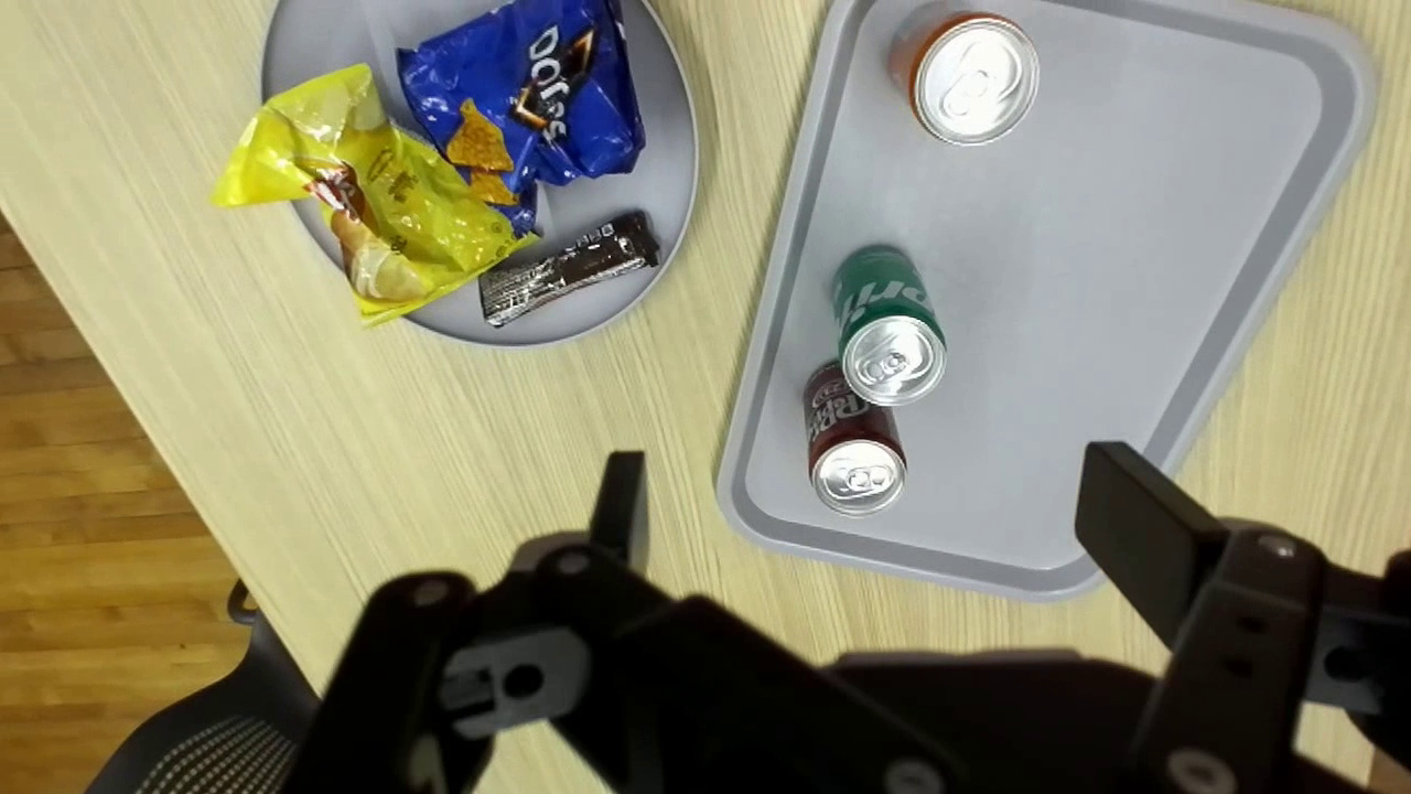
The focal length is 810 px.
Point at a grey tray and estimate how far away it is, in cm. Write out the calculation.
Location: (1105, 233)
Edges: (779, 219), (1253, 332)
Apparent size = √((1253 - 779)² + (332 - 219)²) = 487 px
Physical size ≈ 29.8 cm
Depth = focal length · physical size / apparent size = 810 · 29.8 / 487 = 49.6 cm
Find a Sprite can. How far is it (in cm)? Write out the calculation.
Location: (889, 332)
Edges: (839, 344), (932, 308)
Apparent size = √((932 - 839)² + (344 - 308)²) = 100 px
Physical size ≈ 5.2 cm
Depth = focal length · physical size / apparent size = 810 · 5.2 / 100 = 42.1 cm
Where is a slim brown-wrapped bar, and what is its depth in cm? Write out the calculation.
Location: (614, 249)
Edges: (482, 302), (651, 235)
Apparent size = √((651 - 482)² + (302 - 235)²) = 182 px
Physical size ≈ 12.2 cm
Depth = focal length · physical size / apparent size = 810 · 12.2 / 182 = 54.3 cm
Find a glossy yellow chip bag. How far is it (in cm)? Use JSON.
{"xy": [423, 238], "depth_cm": 49.5}
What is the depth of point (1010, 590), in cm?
61.7
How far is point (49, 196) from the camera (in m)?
0.555
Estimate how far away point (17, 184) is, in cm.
55.4
